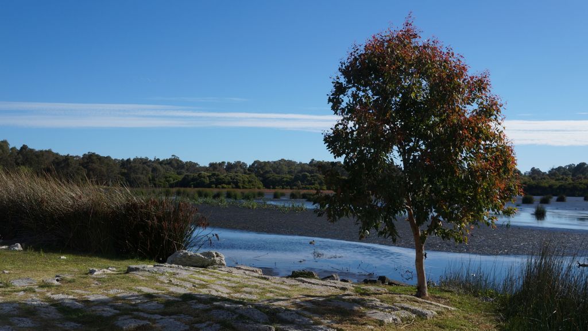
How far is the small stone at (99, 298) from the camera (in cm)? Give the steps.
Opposite edges: (85, 298), (110, 298)
True size ~ 32.5 cm
Apparent size = 110 - 85 = 25 px
Focal length ~ 520 px
Distance from the camera = focal length * true size / apparent size = 520 * 32.5 / 25 = 676.0 cm
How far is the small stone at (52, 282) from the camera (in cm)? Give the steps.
Opposite edges: (42, 281), (59, 281)
True size ~ 25.6 cm
Apparent size = 59 - 42 = 17 px
Distance from the camera = focal length * true size / apparent size = 520 * 25.6 / 17 = 783.1 cm
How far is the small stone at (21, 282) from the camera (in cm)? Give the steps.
Opposite edges: (10, 283), (36, 281)
True size ~ 37.4 cm
Apparent size = sqrt((36 - 10)**2 + (283 - 281)**2) = 26 px
Distance from the camera = focal length * true size / apparent size = 520 * 37.4 / 26 = 748.0 cm
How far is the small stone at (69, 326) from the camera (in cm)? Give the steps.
Opposite edges: (57, 325), (80, 325)
True size ~ 24.2 cm
Apparent size = 80 - 57 = 23 px
Distance from the camera = focal length * true size / apparent size = 520 * 24.2 / 23 = 547.1 cm
